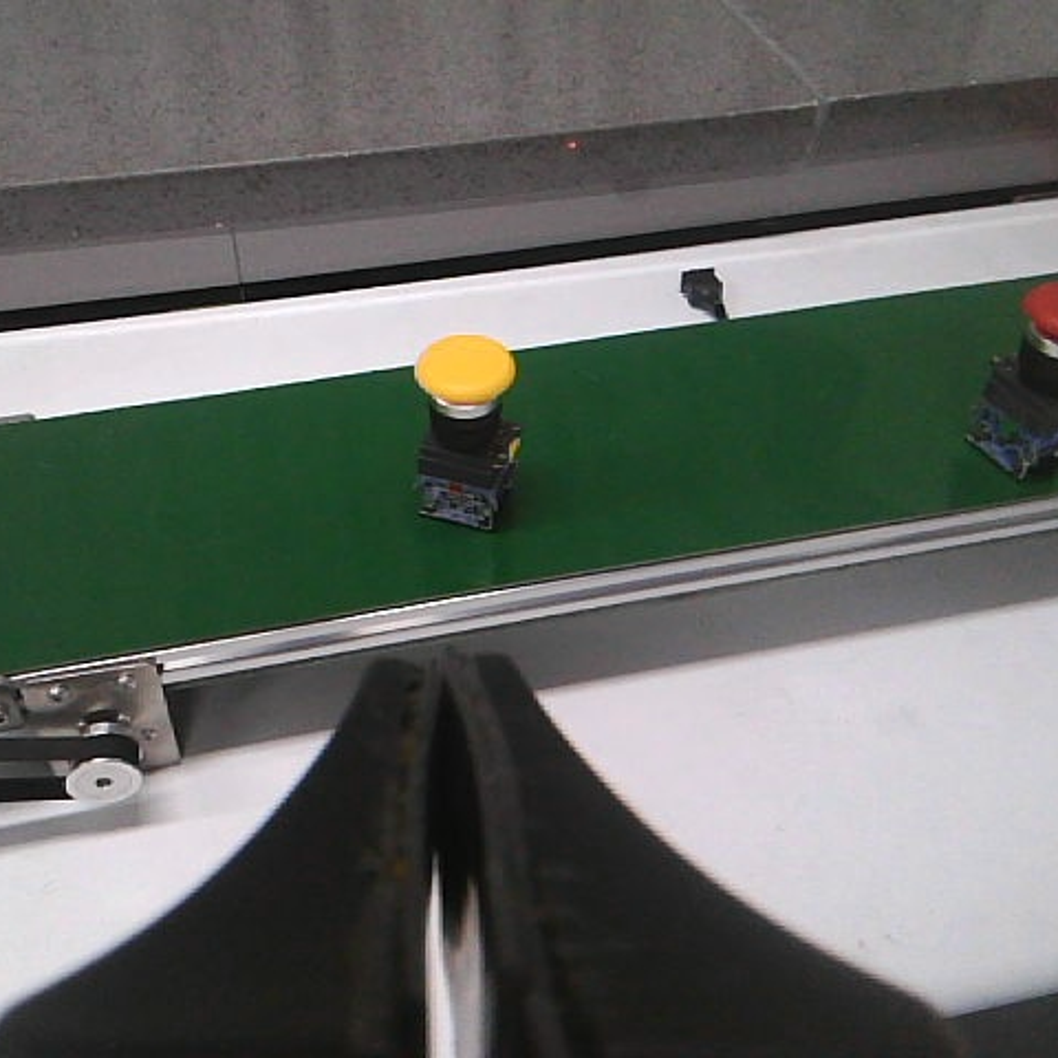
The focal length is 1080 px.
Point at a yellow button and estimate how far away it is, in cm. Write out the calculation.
Location: (463, 369)
Endpoints: (415, 370), (514, 370)
Size in pixels = 514 - 415 = 99 px
Physical size ≈ 3.8 cm
Distance = focal length * physical size / size in pixels = 1080 * 3.8 / 99 = 41.5 cm
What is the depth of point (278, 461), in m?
0.479
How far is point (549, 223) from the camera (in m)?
0.703
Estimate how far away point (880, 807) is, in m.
0.426
